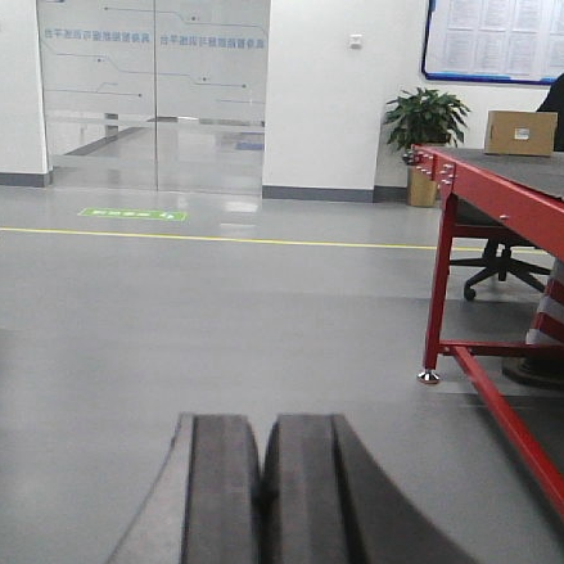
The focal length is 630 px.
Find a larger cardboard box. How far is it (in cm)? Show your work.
Position in the image: (514, 131)
Edges: (486, 131), (553, 134)
Apparent span = √((553 − 486)² + (134 − 131)²) = 67 px
Actual span ≈ 23.8 cm
Depth = focal length × actual span / apparent span = 630 × 23.8 / 67 = 223.8 cm
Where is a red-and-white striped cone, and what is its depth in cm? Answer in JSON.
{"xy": [563, 321], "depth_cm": 220.5}
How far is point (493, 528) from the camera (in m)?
1.514
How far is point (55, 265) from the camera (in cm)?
334.3
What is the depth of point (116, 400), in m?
2.019
